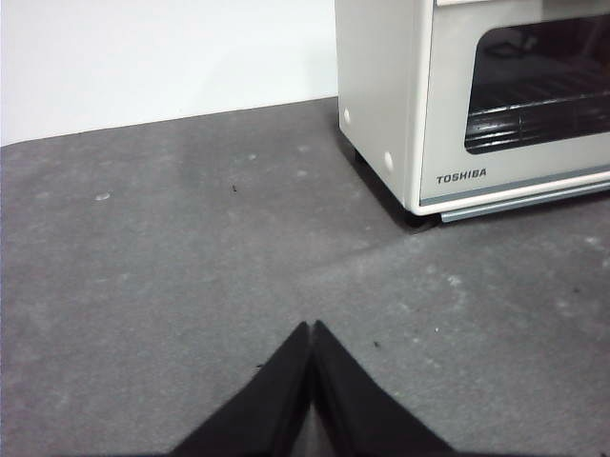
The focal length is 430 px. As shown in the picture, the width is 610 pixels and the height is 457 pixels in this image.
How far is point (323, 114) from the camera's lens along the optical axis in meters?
0.652

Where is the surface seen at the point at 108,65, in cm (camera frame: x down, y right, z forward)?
(-23.2, -28.9, 61.6)

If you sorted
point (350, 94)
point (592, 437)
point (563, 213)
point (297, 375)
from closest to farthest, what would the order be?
point (297, 375), point (592, 437), point (563, 213), point (350, 94)

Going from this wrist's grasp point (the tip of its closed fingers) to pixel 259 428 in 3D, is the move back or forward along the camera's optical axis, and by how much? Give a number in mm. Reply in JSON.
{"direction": "back", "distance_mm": 51}

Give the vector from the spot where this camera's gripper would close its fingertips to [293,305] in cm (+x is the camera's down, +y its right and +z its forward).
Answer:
(2.5, -1.5, 18.5)

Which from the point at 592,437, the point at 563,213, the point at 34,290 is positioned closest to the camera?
the point at 592,437

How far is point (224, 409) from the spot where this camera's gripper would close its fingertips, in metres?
0.047

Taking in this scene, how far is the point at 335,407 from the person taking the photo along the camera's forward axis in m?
0.077

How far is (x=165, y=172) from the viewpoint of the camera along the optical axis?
20.26 inches

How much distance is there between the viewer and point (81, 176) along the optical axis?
52.3cm

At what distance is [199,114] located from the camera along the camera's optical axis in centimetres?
68.2

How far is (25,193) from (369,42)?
16.21 inches

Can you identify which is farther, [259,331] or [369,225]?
[369,225]

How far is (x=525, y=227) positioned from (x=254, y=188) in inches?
10.40

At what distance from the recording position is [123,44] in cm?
60.6

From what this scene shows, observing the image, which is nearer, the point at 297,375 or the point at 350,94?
the point at 297,375

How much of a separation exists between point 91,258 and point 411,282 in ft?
0.882

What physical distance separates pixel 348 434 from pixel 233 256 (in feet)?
0.995

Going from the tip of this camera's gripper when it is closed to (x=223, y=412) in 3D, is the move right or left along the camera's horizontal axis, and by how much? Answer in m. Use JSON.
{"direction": "left", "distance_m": 0.017}

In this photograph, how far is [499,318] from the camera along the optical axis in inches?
11.19

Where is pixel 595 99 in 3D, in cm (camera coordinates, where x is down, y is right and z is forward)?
(-10.0, 21.7, 33.3)

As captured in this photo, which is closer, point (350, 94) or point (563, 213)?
point (563, 213)

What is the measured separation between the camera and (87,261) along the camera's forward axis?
14.66 inches

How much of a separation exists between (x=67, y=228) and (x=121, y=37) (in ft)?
1.056

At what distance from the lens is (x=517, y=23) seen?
28.1 cm

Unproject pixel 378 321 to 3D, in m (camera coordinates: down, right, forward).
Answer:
(0.062, 0.044, 0.289)

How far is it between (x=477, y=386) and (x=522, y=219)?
0.618 feet
